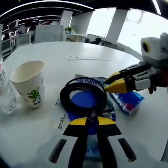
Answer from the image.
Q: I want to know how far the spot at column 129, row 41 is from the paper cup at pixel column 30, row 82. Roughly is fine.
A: 2844 mm
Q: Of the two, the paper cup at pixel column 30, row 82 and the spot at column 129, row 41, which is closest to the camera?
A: the paper cup at pixel column 30, row 82
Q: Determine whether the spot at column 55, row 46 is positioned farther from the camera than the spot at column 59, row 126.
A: yep
